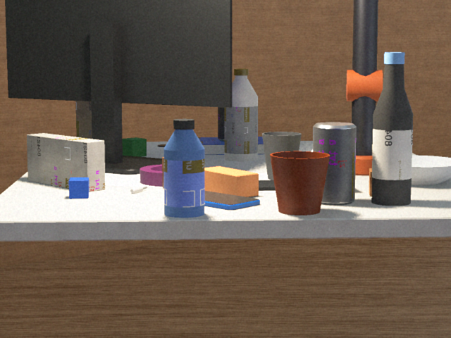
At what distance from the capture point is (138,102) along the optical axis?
180.9cm

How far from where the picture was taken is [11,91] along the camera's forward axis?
6.470 ft

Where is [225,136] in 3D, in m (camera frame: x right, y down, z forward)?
(-0.001, -0.067, 1.954)

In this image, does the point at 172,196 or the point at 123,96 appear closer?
the point at 172,196

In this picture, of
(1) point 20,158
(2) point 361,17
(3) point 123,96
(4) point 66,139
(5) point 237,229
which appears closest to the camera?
(5) point 237,229

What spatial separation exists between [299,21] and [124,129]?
4.107ft

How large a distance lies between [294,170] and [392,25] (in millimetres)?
4541

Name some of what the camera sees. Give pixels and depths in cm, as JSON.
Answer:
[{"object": "cube", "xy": [134, 146], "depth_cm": 199.8}, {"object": "bottle", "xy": [392, 138], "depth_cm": 141.5}]

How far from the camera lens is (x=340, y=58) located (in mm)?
5490

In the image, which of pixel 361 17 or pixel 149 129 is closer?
pixel 361 17

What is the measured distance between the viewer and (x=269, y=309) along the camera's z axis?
3748 millimetres

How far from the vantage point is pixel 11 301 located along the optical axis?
3.871 meters

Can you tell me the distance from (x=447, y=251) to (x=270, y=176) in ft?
10.732

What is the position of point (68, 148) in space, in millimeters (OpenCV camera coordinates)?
(-263, -34, 1582)

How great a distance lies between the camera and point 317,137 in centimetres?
143.2

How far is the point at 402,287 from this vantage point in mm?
4070

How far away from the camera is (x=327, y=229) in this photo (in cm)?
133.4

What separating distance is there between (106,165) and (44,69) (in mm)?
267
